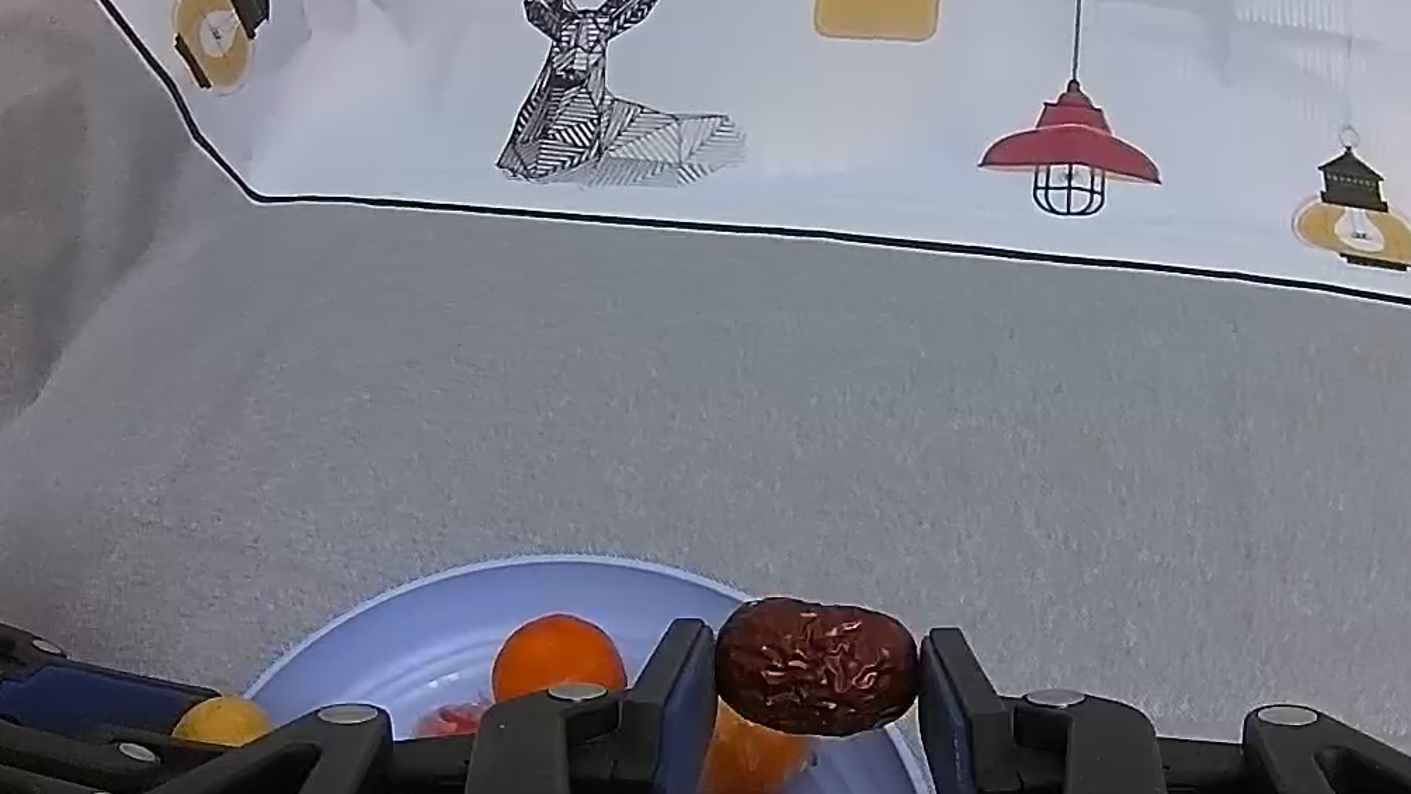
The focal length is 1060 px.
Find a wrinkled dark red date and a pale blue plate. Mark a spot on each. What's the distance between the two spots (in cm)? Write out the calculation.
Wrinkled dark red date: pixel (809, 669), depth ≈ 13.6 cm
Pale blue plate: pixel (419, 651), depth ≈ 28.6 cm
Offset across the image ≈ 12.1 cm
Depth offset = 28.6 - 13.6 = 15.0 cm
Straight-line distance = √(offset across the image² + depth offset²) = √(12.1² + 15.0²) = 19.3 cm
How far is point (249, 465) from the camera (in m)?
0.357
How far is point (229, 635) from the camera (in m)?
0.300
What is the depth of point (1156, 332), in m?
0.392
